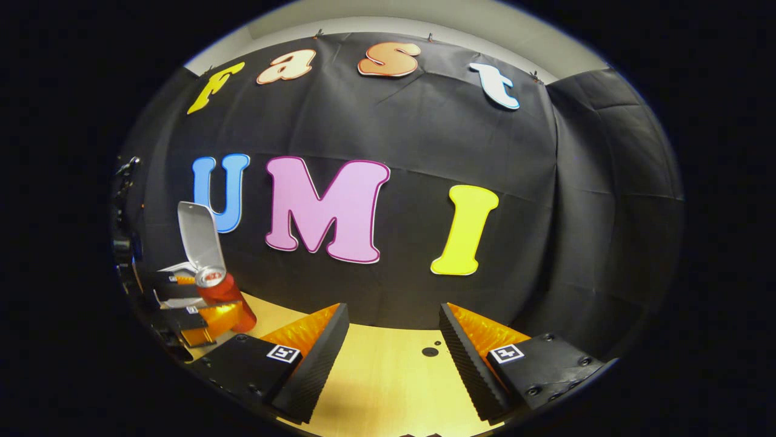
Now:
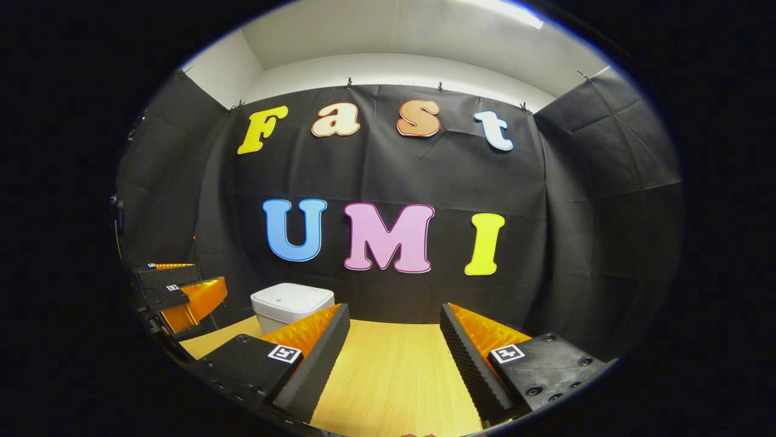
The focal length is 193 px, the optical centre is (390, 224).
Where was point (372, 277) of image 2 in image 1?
[300, 262]
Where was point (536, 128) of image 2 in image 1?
[548, 99]
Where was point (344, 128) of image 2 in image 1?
[292, 72]
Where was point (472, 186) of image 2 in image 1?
[455, 144]
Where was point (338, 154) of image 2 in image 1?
[276, 99]
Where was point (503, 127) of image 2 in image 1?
[507, 85]
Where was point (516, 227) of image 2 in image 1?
[514, 212]
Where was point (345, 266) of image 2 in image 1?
[267, 244]
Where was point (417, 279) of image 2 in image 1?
[360, 272]
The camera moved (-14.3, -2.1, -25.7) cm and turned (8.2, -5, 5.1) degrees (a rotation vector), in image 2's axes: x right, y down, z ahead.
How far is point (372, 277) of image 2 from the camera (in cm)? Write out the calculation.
Same point in image 1: (300, 262)
Lens distortion: too large to triangulate
Estimated depth: about 80.0 cm
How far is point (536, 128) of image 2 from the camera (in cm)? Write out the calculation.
Same point in image 1: (548, 99)
Lens distortion: too large to triangulate
Estimated depth: about 75.8 cm
